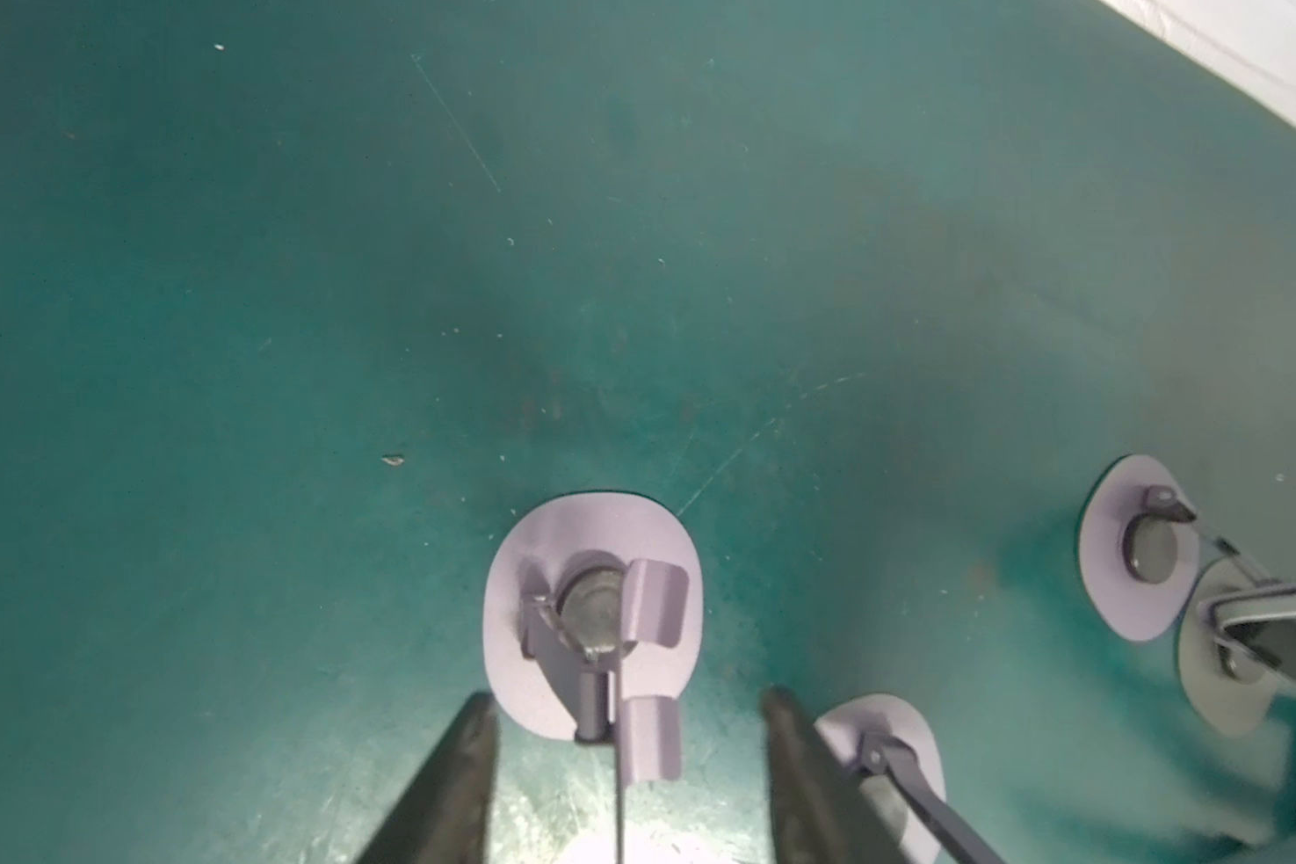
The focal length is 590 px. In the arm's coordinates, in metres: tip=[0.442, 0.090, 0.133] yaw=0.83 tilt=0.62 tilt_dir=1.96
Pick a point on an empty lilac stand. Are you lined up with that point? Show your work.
Empty lilac stand: pixel (591, 608)
Spot straight below the gripper: (520, 574)
Gap right in the image: about 0.024 m
Gap up in the image: about -0.010 m
Image right, in the arm's axes = (cos(yaw), sin(yaw)) = (cos(0.83), sin(0.83)) = (0.675, 0.738)
Image up, in the arm's axes = (-sin(yaw), cos(yaw)) = (-0.738, 0.675)
Move = gap right * image right + gap up * image up = 0.024 * (0.675, 0.738) + (-0.010) * (-0.738, 0.675) = (0.024, 0.011) m
Target = tip + move = (0.442, 0.090) + (0.024, 0.011) = (0.466, 0.101) m
Distance to move = sqrt(0.024^2 + 0.011^2) = 0.026 m
Lined up (within 0.02 m)? 0.026 >= 0.02, so no
